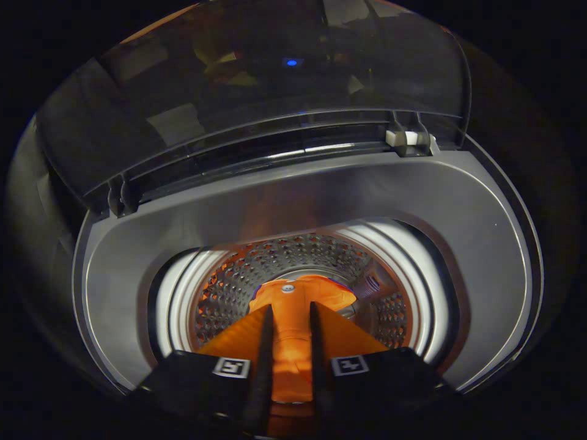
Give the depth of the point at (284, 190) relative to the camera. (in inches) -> 3.7
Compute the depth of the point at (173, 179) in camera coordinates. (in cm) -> 10.5
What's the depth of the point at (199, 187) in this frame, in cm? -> 9.4
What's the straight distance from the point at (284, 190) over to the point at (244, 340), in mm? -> 93
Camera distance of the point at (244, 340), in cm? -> 8.7
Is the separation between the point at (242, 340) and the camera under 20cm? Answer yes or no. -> Yes.
